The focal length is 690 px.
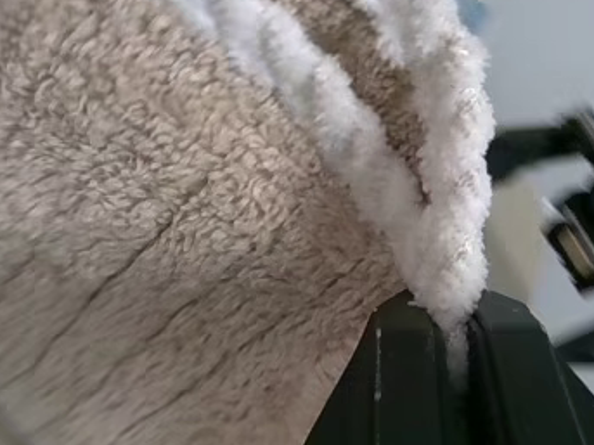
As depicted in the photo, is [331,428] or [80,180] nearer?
[331,428]

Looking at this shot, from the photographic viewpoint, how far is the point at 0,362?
121mm

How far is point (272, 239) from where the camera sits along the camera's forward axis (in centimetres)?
9.9

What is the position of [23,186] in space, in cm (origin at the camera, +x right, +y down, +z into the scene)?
(-3.9, -0.5, 10.3)

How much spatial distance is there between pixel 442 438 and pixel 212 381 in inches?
2.22

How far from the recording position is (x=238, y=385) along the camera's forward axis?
0.366ft

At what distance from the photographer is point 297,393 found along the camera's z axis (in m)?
0.110

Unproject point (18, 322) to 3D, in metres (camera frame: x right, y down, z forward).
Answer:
(-0.045, 0.017, 0.116)

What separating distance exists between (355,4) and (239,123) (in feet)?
0.073

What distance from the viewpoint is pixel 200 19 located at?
0.093 meters

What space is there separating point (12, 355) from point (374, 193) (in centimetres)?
7.0

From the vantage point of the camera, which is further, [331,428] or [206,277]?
[206,277]

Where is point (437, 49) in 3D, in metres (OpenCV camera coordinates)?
(0.018, -0.022, 0.087)

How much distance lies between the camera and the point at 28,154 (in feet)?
0.329

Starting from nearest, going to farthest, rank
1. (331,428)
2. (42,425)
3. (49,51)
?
(331,428) < (49,51) < (42,425)

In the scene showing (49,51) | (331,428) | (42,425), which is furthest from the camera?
(42,425)

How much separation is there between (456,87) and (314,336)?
0.044 metres

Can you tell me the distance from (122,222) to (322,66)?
0.121 feet

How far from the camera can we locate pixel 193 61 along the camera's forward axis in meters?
0.095

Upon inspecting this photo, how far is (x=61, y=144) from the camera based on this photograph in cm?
9.9

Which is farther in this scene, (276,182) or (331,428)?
(276,182)

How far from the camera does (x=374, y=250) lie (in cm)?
9.4
